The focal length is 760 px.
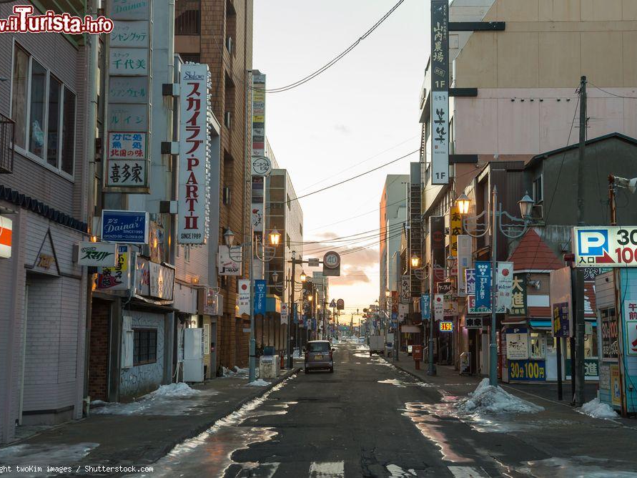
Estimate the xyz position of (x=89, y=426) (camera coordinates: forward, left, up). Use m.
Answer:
(16.58, 5.02, -4.10)

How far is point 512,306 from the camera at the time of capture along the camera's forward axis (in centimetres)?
3618

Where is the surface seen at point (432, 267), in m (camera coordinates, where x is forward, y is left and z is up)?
(50.23, -7.55, -1.92)

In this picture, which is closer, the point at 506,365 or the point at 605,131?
the point at 506,365

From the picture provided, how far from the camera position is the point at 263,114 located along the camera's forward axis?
5034 cm

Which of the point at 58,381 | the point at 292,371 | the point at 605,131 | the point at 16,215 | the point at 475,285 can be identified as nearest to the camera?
the point at 16,215

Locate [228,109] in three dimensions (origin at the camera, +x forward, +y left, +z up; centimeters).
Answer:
(4310, 513, 738)

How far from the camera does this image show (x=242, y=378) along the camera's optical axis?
37090mm

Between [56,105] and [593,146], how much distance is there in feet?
95.0

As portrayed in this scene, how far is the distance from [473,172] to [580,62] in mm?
10995

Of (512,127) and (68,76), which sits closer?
(68,76)

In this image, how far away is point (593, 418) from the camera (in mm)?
19840

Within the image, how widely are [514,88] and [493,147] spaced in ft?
15.2

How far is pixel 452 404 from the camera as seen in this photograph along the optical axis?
2453 centimetres

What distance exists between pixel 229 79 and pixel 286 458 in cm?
3241

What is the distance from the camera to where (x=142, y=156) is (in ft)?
67.7

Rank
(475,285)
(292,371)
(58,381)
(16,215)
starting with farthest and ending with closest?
(292,371), (475,285), (58,381), (16,215)

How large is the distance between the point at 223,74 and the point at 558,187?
704 inches

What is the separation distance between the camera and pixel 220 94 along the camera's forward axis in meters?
39.2

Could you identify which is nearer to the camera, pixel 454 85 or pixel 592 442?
pixel 592 442

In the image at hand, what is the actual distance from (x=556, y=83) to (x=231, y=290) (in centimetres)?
2813

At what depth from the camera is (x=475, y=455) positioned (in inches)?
529

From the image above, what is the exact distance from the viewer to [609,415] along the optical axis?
19.9 meters
